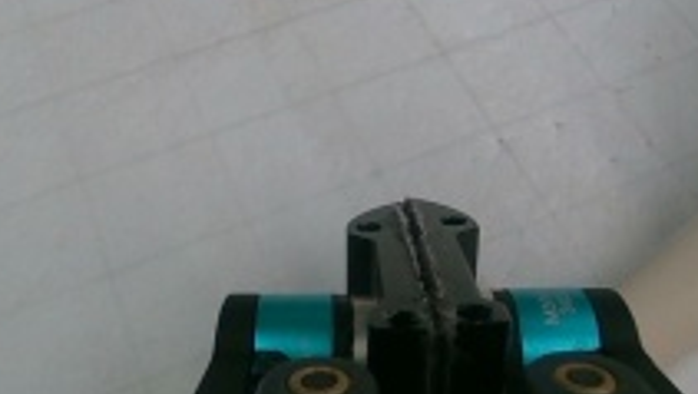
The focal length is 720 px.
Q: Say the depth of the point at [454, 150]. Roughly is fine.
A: 13 cm.
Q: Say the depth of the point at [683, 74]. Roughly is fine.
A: 14 cm.
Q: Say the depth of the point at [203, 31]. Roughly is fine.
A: 14 cm.
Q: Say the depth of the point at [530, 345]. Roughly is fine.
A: 7 cm.
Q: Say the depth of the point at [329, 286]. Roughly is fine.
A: 11 cm.
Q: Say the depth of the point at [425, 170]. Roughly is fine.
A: 13 cm.
